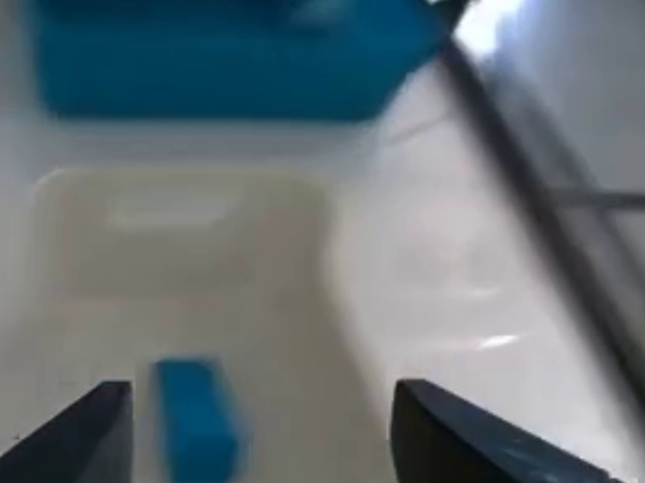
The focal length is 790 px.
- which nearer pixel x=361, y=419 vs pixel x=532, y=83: pixel x=361, y=419
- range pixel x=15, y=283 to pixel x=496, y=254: 0.280 m
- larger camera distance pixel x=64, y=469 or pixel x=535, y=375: pixel x=535, y=375
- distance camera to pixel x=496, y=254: 0.490 m
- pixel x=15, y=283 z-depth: 0.365 m
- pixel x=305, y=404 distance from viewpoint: 0.366 m
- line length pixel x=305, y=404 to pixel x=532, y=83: 2.159 m
